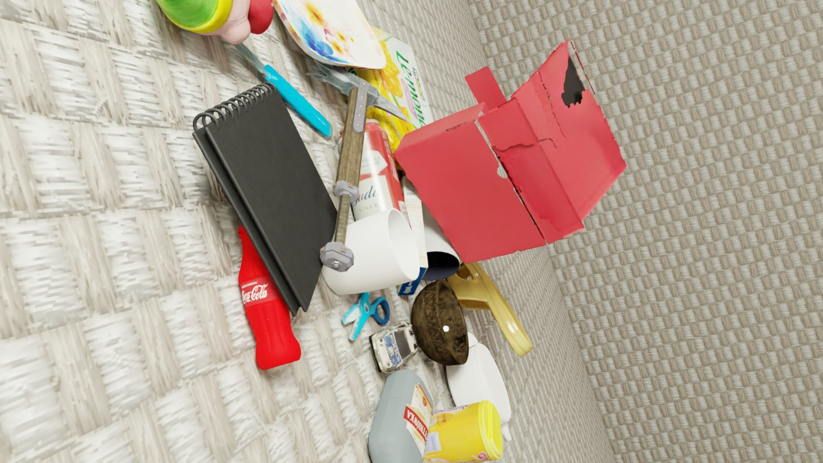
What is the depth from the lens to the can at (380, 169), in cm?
75.5
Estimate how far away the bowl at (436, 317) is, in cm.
82.9
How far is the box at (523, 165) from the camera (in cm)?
77.5
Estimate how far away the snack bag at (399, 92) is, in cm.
88.6
